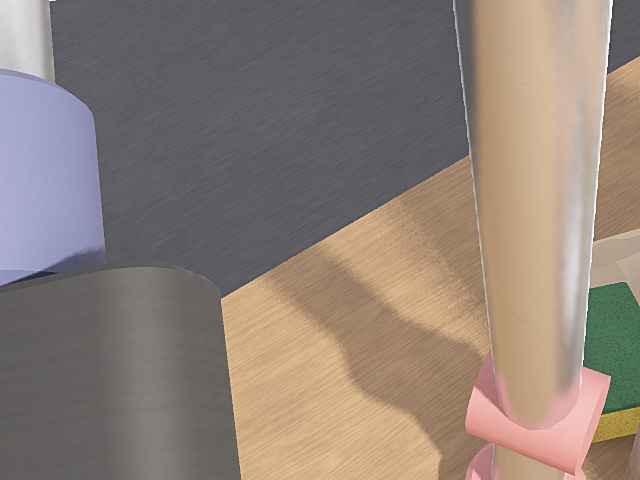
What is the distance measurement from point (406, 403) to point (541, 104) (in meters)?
0.446

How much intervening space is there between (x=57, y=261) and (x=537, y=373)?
302 mm

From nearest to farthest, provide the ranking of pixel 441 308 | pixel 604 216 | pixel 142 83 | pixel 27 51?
pixel 27 51 < pixel 441 308 < pixel 604 216 < pixel 142 83

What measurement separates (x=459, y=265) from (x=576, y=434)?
288mm

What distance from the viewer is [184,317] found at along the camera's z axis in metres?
0.197

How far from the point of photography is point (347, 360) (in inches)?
29.02

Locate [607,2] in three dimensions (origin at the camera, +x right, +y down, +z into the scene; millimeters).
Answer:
(78, -65, 268)

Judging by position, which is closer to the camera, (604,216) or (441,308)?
(441,308)

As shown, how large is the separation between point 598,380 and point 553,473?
0.072 meters

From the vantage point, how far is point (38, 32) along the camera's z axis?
0.235 metres

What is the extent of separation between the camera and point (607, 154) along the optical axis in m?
0.865

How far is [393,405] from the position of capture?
0.707m

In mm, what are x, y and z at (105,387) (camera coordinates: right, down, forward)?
(-40, 28, 186)

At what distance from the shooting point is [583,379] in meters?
0.528

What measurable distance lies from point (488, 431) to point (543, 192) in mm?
245

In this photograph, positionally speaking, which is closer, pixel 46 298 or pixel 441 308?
pixel 46 298

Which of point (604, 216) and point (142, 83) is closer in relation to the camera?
point (604, 216)

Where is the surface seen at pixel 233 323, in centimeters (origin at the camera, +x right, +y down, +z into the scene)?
(-6.8, 6.5, 77.0)

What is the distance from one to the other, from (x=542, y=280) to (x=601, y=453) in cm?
33.0

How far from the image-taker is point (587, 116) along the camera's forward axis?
0.304 meters

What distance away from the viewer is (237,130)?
221.9 centimetres

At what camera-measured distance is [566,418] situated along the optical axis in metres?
0.518

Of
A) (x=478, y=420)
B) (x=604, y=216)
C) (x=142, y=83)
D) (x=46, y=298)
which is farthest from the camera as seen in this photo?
(x=142, y=83)
